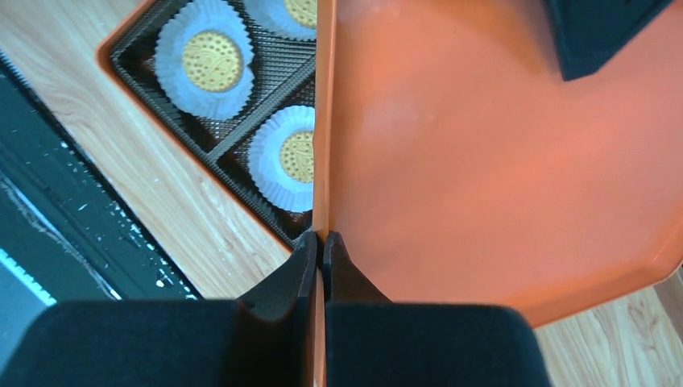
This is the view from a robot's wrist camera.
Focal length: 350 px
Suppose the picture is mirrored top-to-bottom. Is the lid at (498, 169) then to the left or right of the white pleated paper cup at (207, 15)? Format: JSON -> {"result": "right"}
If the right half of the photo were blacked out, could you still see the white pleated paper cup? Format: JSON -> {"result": "yes"}
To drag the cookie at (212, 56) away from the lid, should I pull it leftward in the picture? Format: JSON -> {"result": "yes"}
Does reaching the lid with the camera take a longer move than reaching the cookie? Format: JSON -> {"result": "no"}
